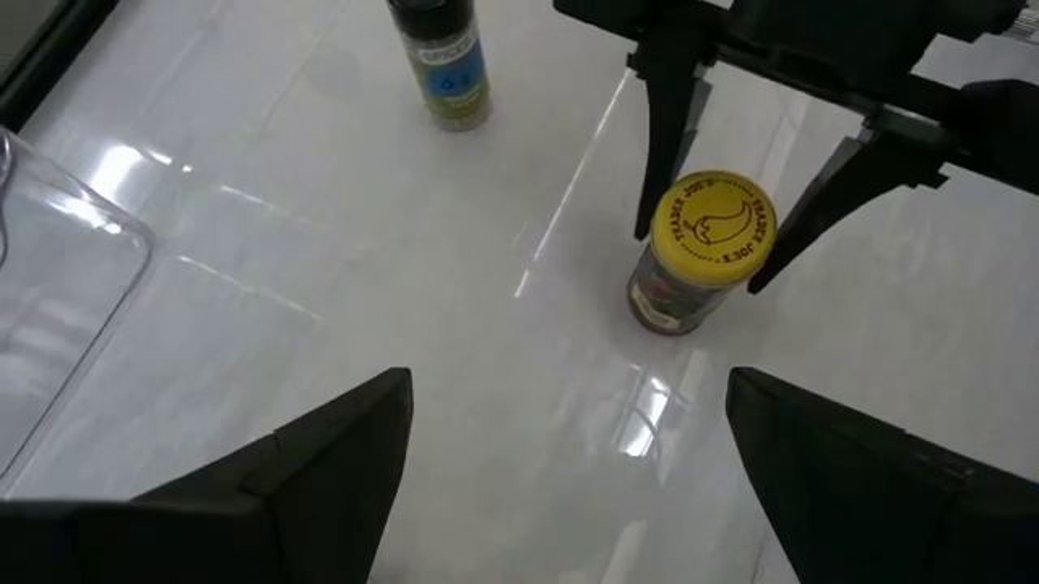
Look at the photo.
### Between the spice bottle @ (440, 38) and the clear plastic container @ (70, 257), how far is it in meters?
About 0.292 m

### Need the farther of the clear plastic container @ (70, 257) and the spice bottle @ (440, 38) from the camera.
The clear plastic container

